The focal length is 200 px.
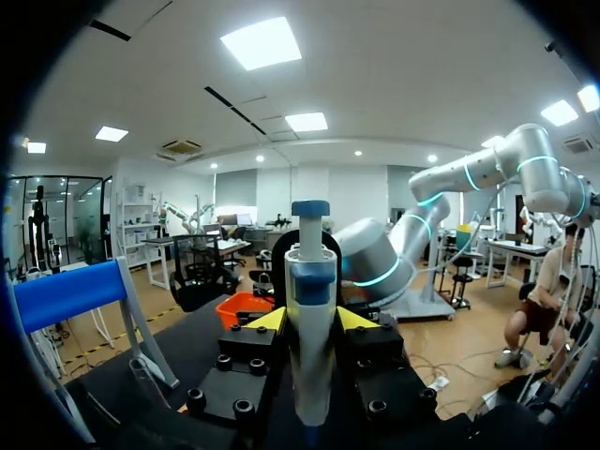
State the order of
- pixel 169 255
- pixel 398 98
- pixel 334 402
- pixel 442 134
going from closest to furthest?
pixel 334 402, pixel 398 98, pixel 442 134, pixel 169 255

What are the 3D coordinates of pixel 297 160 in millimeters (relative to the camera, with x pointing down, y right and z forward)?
(-1914, -292, 4959)

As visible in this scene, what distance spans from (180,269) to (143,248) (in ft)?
10.73

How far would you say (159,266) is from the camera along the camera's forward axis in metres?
3.49

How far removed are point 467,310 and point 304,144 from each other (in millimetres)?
3952

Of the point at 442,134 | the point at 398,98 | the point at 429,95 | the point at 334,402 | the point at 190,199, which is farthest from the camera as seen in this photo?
the point at 190,199

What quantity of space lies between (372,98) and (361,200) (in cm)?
324.9

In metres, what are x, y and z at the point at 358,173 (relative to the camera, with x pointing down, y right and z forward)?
(-1.626, 1.347, 5.106)

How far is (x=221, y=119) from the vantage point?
2519 mm

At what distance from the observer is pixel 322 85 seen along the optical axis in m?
1.85

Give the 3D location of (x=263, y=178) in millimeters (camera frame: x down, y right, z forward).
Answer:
(-1634, -1325, 5616)

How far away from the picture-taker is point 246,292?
60.5cm

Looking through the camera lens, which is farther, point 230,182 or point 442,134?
point 230,182

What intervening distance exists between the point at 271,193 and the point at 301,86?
3881 mm

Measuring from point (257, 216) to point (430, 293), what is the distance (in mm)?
4917

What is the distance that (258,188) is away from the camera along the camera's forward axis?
5.67m

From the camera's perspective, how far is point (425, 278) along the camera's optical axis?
3.17 metres

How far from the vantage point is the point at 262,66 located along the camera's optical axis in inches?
54.87

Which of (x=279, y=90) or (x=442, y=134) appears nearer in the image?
(x=279, y=90)

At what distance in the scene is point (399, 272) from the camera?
0.33 m

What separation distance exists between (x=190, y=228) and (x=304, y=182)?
3531mm

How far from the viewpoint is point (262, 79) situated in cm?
166.9

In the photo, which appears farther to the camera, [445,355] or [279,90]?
[279,90]
